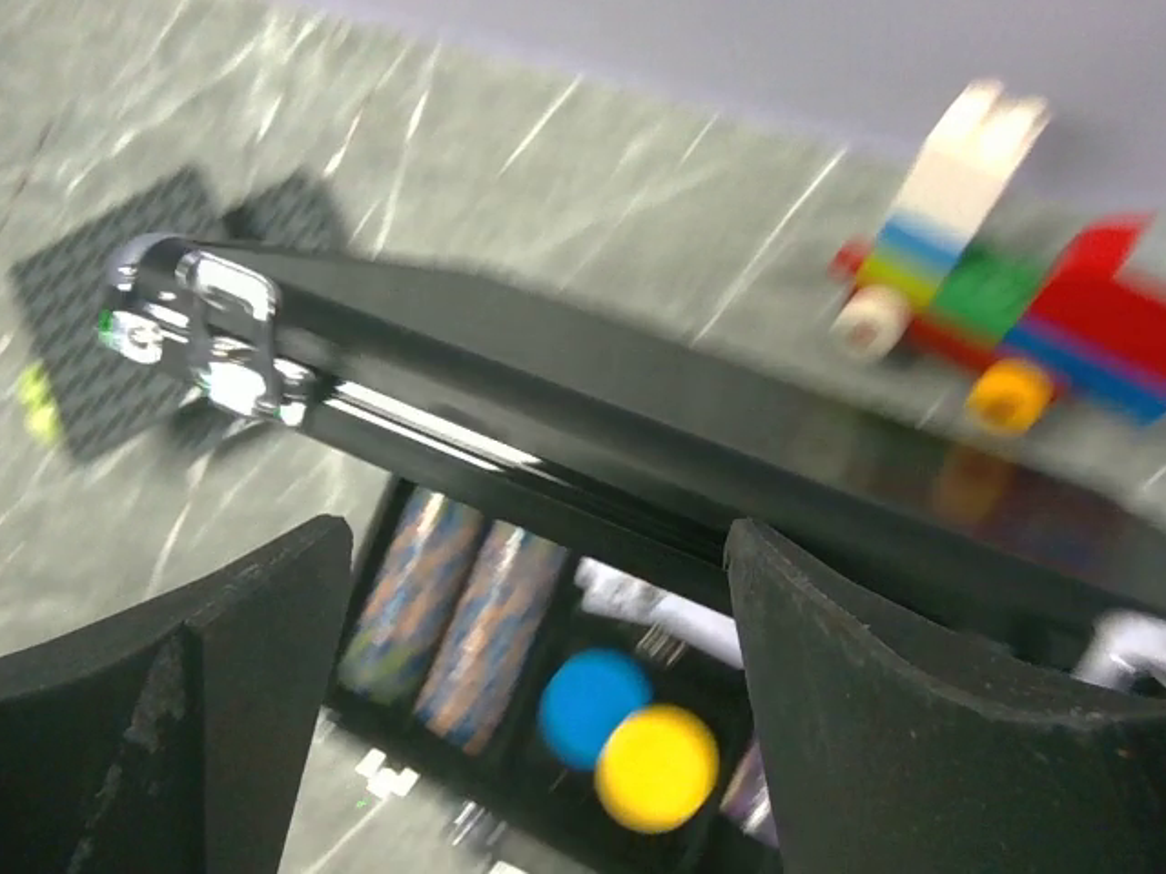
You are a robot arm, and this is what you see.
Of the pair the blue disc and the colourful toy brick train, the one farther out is the blue disc.
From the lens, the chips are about 36.9 cm away.
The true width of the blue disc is 3.8 cm.
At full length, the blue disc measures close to 5.8 cm.
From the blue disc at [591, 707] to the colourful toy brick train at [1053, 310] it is 26.2 cm.
